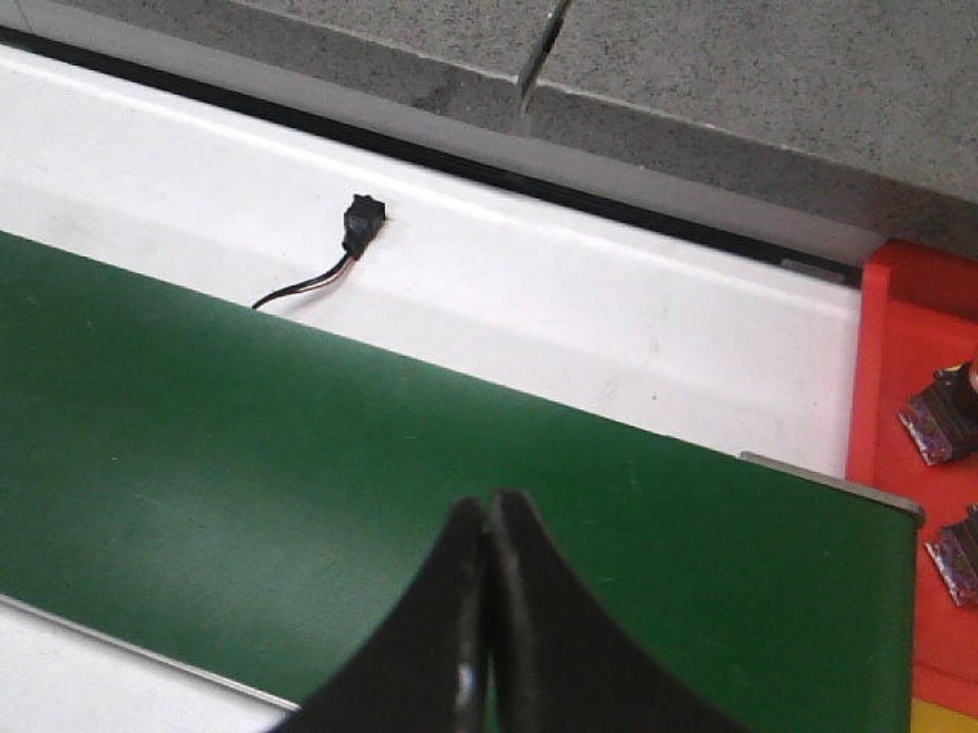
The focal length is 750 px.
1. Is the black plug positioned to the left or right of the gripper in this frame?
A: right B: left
B: left
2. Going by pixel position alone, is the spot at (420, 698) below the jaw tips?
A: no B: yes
B: yes
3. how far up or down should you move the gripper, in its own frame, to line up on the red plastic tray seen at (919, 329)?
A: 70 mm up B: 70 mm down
B: 70 mm down
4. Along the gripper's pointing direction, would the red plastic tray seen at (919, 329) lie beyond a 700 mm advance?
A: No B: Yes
A: No
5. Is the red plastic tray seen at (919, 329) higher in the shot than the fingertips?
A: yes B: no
A: yes
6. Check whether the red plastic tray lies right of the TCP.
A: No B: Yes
B: Yes
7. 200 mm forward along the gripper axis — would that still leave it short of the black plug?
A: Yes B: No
A: Yes
